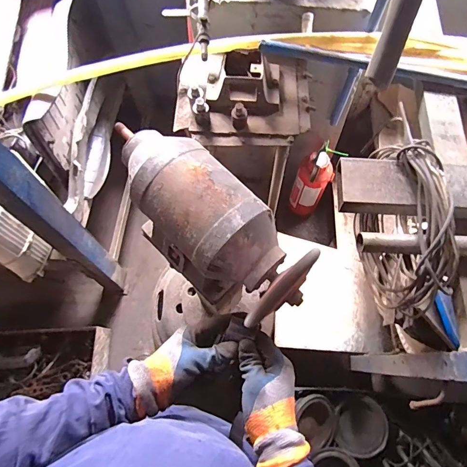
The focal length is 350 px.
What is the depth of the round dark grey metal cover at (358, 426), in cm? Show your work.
Endpoints: (360, 394), (360, 459)
Actual span ≈ 23.9 cm
Span in the image = 459 - 394 = 65 px
Depth = focal length * actual span / span in the image = 350 * 23.9 / 65 = 128.7 cm
